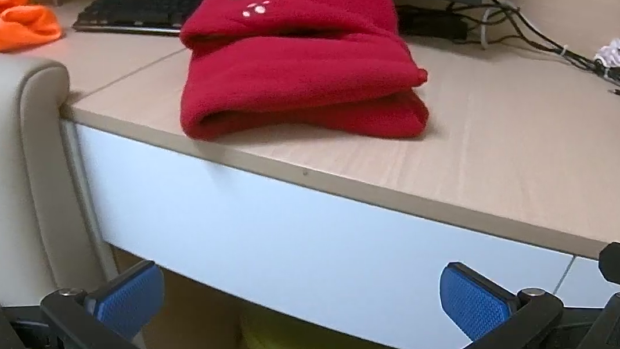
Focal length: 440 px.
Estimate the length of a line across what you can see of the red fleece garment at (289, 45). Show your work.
Actual size ≈ 21.5 cm
Endpoints: (186, 46), (406, 44)
Size in the image = √((406 − 186)² + (46 − 44)²) = 220 px
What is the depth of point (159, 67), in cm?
49.7
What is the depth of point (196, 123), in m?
0.348
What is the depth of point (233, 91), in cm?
34.5
